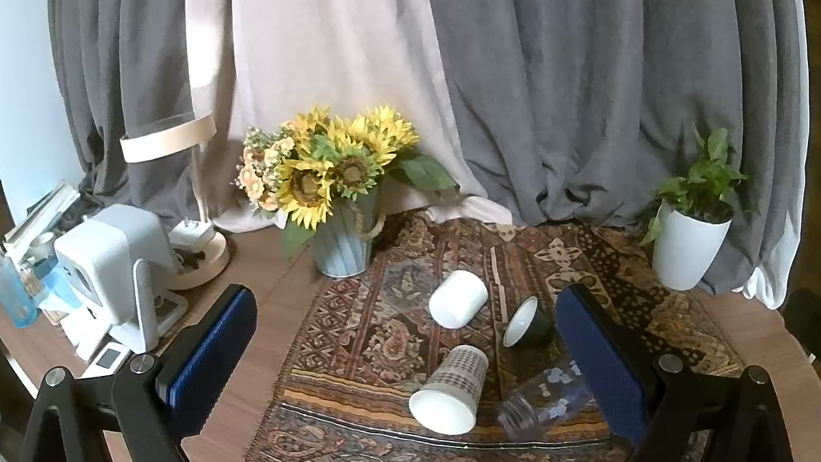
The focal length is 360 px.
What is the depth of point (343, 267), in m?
0.592
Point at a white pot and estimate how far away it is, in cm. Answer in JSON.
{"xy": [688, 244], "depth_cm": 44.9}
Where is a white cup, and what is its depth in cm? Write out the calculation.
Location: (461, 295)
Opposite edges: (437, 322), (477, 276)
Size in pixels = √((477 − 437)² + (322 − 276)²) = 61 px
True size ≈ 8.5 cm
Depth = focal length × true size ÷ size in pixels = 360 × 8.5 ÷ 61 = 50.2 cm
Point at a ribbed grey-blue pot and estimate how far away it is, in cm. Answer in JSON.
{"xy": [339, 244], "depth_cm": 56.4}
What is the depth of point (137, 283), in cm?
38.0
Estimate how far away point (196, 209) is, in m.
0.743
